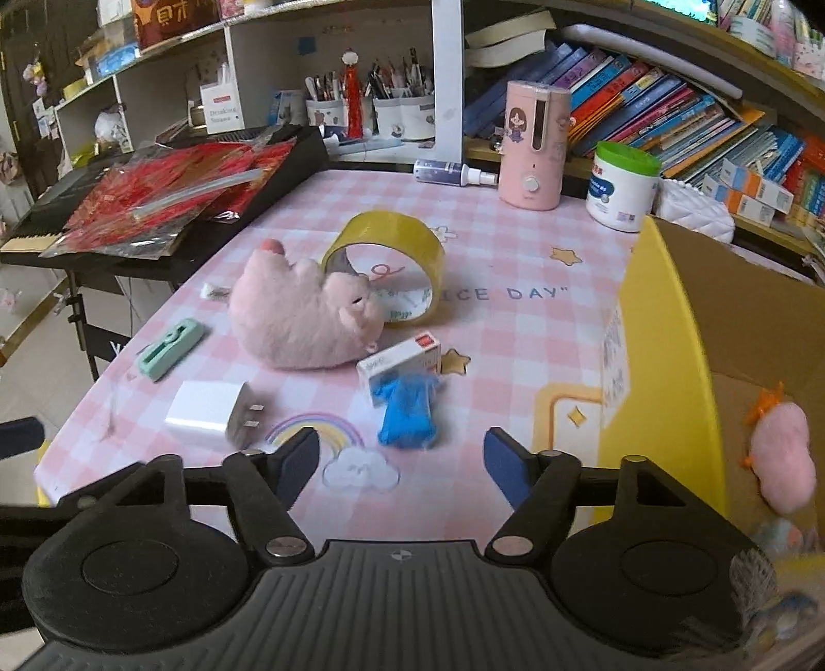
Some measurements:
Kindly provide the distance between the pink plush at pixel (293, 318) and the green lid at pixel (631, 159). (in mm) 433 mm
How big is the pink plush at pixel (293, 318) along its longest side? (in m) 0.108 m
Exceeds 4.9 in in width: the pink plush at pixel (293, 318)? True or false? False
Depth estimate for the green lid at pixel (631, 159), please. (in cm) 37.2 cm
